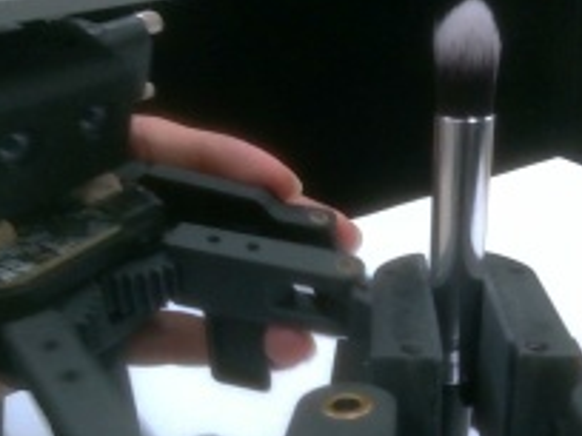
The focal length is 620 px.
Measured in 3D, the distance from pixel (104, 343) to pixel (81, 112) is 2.2 inches.
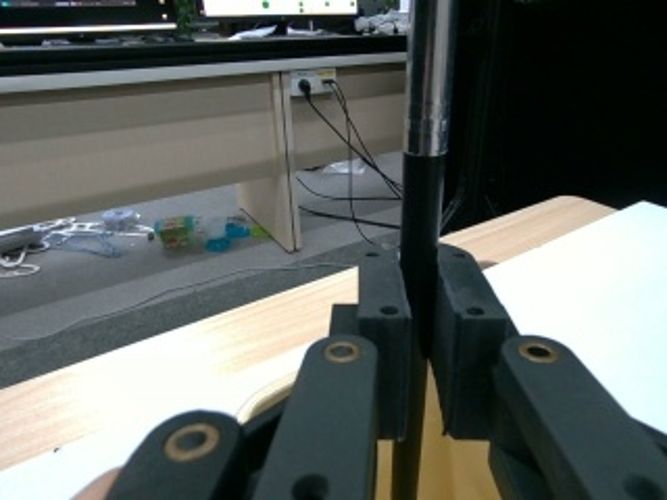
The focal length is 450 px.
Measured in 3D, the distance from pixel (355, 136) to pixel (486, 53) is 23.5 inches.
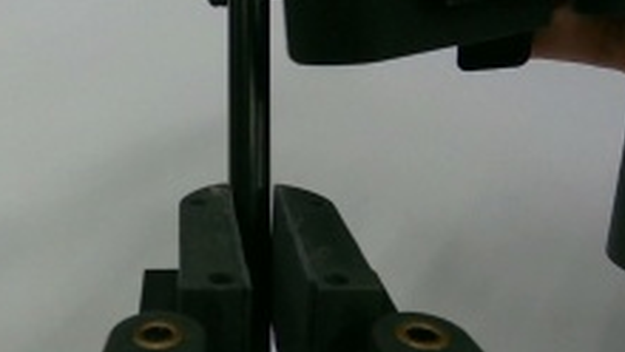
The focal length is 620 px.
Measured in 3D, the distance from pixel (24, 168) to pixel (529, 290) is 8.9 inches.
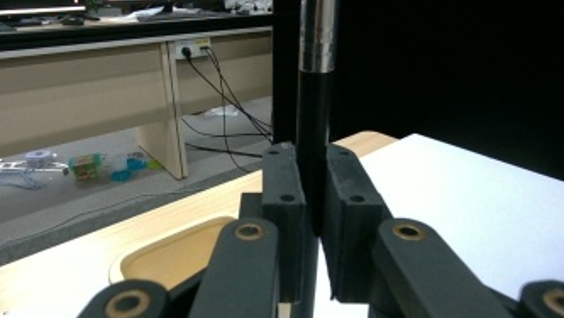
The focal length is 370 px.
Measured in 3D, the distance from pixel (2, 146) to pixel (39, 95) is 8.9 inches.
